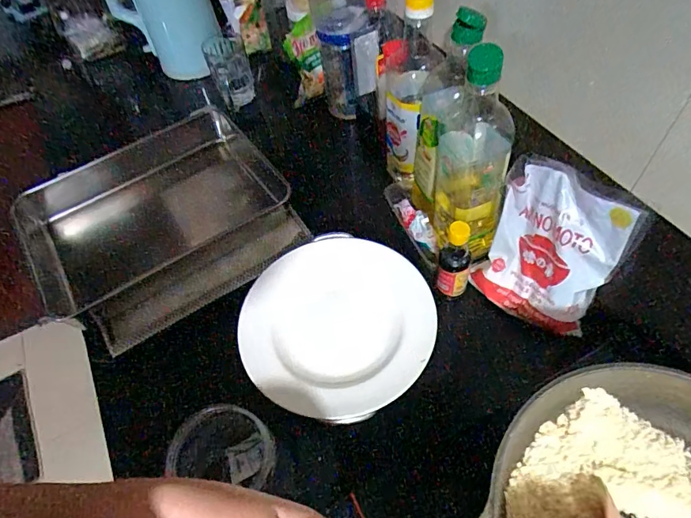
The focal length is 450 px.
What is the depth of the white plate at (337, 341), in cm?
49.5
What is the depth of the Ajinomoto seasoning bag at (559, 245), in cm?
52.3
